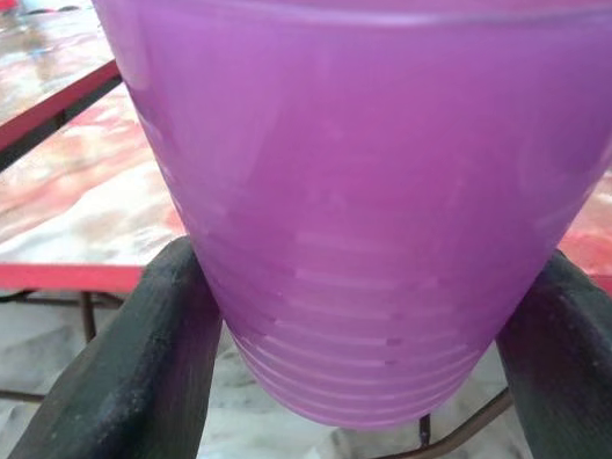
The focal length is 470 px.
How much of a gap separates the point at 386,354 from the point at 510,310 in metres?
0.022

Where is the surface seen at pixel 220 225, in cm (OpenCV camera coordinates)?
(-1.1, -0.1, 6.2)

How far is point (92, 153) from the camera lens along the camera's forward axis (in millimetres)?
369

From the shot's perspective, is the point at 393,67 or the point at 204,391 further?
the point at 204,391

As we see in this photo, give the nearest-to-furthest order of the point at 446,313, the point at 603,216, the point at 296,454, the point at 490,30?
the point at 490,30, the point at 446,313, the point at 603,216, the point at 296,454

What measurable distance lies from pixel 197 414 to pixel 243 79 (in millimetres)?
50

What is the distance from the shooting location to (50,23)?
991 mm

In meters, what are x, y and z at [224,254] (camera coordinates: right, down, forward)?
(-0.011, 0.003, 0.066)

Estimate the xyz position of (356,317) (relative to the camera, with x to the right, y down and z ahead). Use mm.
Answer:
(7, 12, 64)

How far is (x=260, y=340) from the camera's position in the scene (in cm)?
8.1

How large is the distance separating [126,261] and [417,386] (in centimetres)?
19.4

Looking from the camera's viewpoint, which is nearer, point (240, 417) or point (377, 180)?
point (377, 180)

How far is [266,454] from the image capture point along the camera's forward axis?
0.887 metres

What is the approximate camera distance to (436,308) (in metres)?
0.064

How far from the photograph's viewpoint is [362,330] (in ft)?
0.218

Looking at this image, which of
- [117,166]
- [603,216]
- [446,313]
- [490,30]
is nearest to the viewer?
[490,30]

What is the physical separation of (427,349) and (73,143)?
38.9cm

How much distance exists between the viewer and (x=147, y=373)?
0.060 m

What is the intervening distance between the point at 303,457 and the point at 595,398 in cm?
90.6

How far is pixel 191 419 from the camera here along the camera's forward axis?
70mm

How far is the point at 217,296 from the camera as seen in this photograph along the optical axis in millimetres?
80

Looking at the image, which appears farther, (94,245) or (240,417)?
(240,417)

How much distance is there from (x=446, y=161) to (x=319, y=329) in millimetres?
30
